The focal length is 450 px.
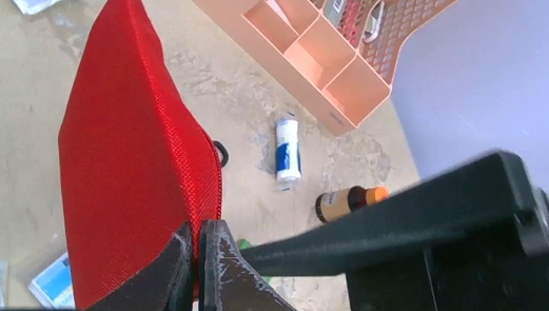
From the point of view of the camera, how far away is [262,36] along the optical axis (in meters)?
0.608

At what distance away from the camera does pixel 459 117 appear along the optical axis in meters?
0.829

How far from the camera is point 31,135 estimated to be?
0.414 meters

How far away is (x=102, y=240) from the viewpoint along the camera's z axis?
17.2cm

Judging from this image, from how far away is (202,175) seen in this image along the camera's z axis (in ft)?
0.519

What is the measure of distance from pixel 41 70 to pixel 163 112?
33.8 centimetres

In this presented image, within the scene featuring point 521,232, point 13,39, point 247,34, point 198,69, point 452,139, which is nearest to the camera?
point 521,232

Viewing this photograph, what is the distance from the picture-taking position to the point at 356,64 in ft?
2.196

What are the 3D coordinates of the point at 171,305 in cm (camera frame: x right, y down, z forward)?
(-1.9, 2.8, 8.2)

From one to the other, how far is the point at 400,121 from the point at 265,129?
384 millimetres

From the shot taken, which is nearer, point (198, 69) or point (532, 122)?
point (198, 69)

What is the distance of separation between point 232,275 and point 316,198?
566mm

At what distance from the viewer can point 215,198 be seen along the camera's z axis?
15.7 centimetres

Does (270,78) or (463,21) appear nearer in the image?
(270,78)

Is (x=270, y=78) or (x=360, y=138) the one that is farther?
(x=360, y=138)

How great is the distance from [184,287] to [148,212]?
0.069 meters

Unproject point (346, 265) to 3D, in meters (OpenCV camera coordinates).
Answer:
(0.029, 0.046, 0.192)

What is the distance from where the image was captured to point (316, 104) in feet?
2.232

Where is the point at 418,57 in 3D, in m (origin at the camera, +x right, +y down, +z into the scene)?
(0.261, -0.179, 0.856)

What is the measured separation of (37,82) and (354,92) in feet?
1.473

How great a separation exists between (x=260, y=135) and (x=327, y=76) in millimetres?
146

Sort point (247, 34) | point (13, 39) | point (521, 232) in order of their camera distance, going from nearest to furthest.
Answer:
point (521, 232), point (13, 39), point (247, 34)

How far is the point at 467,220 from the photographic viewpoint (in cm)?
15.5
